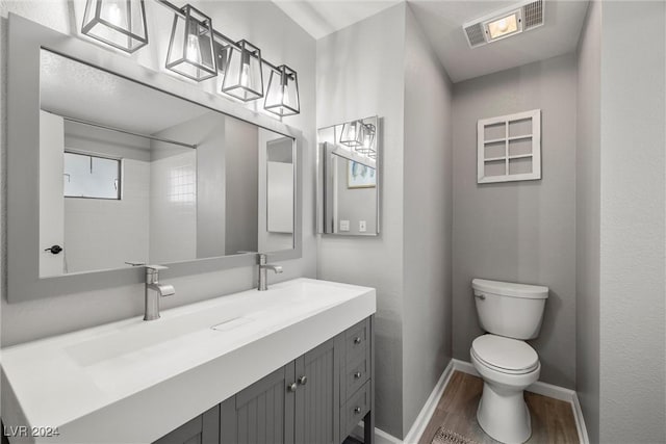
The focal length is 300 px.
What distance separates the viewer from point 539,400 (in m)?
2.16

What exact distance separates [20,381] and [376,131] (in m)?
1.61

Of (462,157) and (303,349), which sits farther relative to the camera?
(462,157)

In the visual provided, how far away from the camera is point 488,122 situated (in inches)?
93.9

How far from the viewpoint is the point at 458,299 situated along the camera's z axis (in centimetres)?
253

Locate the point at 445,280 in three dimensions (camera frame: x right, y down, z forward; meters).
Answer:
(0.88, 0.46, 2.38)

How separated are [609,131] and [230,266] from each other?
184 centimetres

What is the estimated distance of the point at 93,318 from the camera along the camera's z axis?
974mm

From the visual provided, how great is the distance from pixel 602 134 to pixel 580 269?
977 millimetres

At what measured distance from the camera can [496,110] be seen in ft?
7.79

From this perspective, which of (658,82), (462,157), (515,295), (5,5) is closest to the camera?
(5,5)

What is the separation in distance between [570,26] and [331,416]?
250 centimetres

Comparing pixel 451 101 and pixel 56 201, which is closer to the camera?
pixel 56 201

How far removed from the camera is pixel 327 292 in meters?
1.54

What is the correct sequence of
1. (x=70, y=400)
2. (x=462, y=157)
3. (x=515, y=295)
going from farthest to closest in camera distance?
(x=462, y=157) → (x=515, y=295) → (x=70, y=400)

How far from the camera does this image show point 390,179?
1.68 meters

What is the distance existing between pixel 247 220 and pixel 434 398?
1.75m

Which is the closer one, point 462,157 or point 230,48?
point 230,48

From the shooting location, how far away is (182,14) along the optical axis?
1.15m

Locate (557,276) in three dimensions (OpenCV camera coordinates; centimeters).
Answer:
(160, 39, 217)

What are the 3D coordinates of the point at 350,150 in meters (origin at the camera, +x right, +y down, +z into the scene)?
(0.10, -0.42, 1.78)

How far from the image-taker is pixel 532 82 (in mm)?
2246

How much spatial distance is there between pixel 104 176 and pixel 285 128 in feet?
3.00
